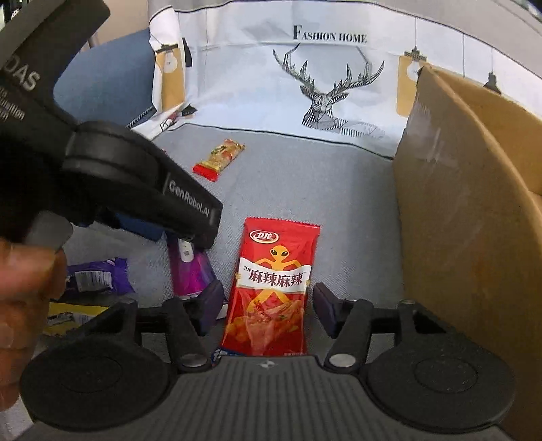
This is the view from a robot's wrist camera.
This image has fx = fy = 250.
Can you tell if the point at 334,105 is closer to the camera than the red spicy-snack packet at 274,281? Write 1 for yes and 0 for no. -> 0
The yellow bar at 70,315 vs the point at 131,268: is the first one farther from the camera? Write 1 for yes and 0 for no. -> 0
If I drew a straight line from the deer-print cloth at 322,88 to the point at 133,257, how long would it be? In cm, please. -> 38.0
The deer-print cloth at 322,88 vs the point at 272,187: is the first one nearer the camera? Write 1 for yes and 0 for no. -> 0
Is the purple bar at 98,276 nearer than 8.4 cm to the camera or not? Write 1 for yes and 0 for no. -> 0
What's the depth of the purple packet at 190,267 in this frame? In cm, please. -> 18.2
